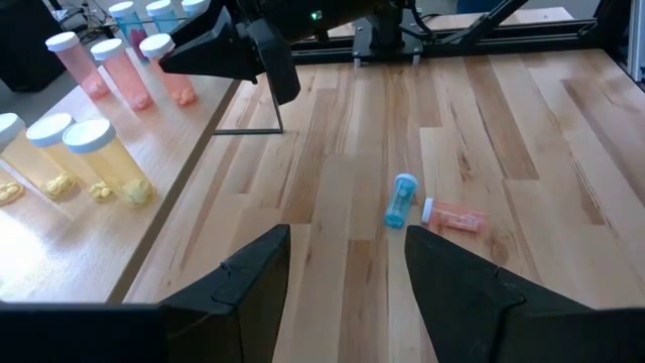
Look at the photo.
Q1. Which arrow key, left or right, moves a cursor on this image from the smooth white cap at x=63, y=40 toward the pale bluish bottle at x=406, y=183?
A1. Right

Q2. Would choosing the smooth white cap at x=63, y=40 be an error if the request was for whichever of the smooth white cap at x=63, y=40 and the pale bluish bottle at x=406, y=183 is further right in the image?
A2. Yes

